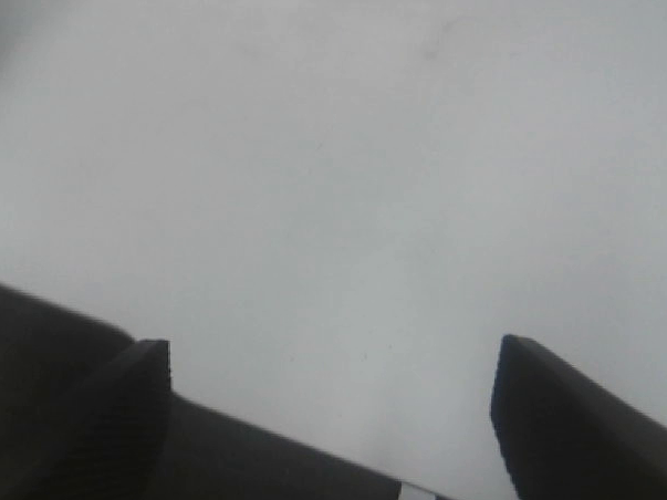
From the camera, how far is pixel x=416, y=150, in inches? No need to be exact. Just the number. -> 15
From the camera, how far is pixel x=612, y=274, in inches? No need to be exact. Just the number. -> 14
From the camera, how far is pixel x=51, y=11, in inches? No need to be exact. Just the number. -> 16
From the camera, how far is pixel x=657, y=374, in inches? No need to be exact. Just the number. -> 13
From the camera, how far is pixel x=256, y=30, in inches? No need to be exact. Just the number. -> 16
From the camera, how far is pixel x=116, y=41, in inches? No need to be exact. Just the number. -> 16
